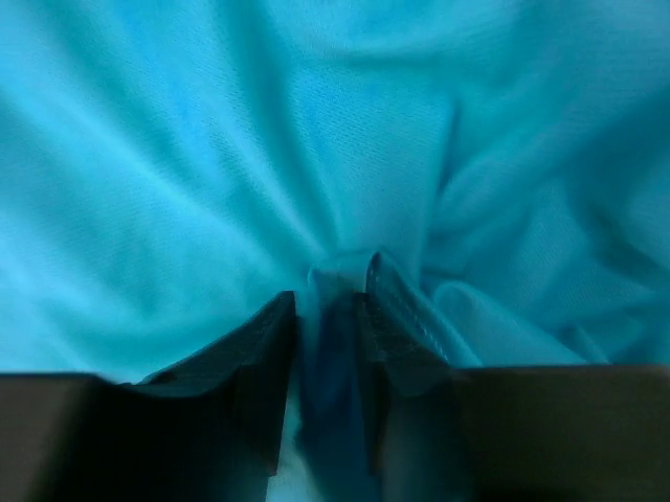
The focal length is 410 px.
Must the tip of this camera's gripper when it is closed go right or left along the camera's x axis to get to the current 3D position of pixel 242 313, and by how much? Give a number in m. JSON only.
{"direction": "left", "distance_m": 0.031}

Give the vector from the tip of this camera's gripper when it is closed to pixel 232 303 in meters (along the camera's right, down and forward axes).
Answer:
(-0.035, 0.002, 0.008)

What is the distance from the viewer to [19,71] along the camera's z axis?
12.8 cm

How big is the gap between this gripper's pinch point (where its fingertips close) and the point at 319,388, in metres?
0.033

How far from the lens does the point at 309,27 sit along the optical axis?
0.116m

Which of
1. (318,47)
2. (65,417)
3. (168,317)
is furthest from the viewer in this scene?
(168,317)

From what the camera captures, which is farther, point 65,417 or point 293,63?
point 293,63

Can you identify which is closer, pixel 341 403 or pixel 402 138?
pixel 402 138

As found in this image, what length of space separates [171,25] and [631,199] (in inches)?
5.86

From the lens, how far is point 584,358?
145 millimetres

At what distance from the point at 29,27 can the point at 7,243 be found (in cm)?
8.0

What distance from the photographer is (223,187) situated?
139mm

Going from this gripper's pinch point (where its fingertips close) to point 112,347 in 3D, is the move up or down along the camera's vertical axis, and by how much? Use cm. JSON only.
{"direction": "down", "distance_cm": 2.2}

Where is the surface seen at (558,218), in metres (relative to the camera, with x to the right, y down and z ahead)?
(0.072, -0.013, 0.133)

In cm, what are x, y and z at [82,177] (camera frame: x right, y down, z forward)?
(-9.1, -2.8, 14.4)

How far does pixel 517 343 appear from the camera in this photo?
14.1 cm

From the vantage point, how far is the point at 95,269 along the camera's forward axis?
0.158 m

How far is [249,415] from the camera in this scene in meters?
0.077

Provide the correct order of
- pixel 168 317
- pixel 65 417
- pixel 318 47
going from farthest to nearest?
pixel 168 317 → pixel 318 47 → pixel 65 417

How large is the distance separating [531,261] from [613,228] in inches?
1.06

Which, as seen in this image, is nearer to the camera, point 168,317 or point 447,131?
point 447,131

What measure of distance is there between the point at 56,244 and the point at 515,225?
0.168 meters

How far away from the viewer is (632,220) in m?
0.127

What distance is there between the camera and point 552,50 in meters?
0.111

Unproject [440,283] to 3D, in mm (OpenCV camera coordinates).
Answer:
(36, 9, 144)

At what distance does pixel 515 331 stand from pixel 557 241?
0.033m

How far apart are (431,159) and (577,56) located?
0.153 ft
